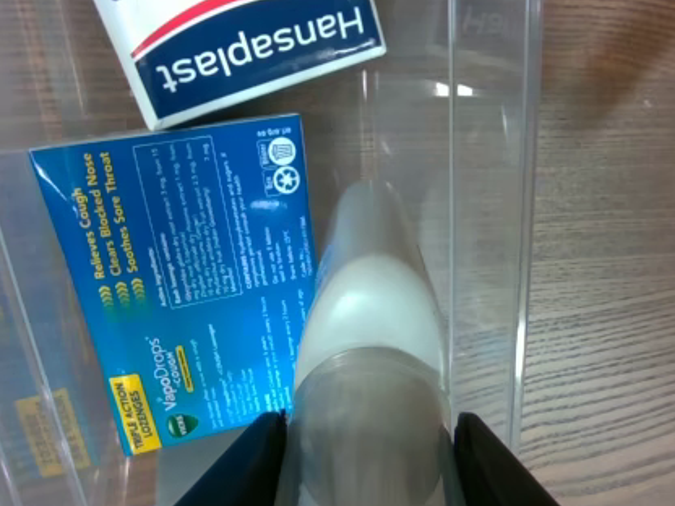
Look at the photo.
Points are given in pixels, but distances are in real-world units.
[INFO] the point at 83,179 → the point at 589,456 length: 12.2 in
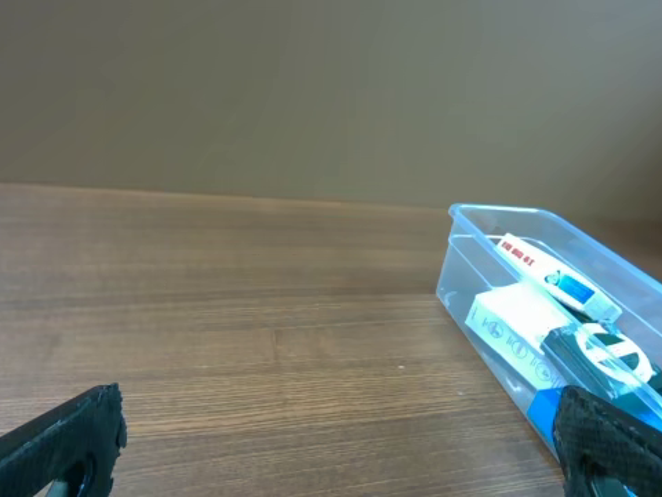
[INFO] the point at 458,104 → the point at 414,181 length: 4.9 in
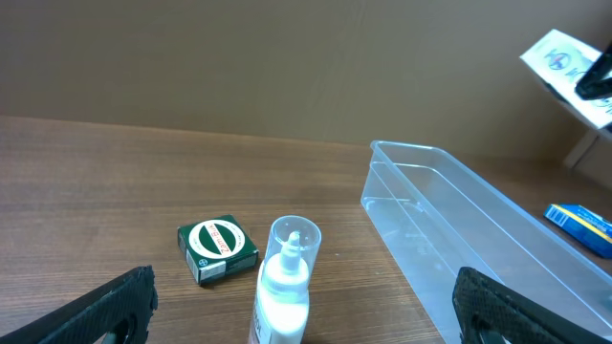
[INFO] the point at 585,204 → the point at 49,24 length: 41.7 in
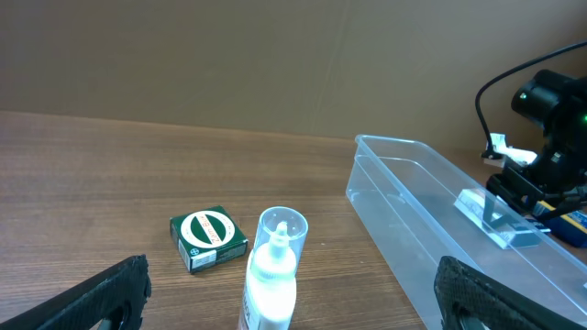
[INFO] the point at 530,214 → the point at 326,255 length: 11.1 in
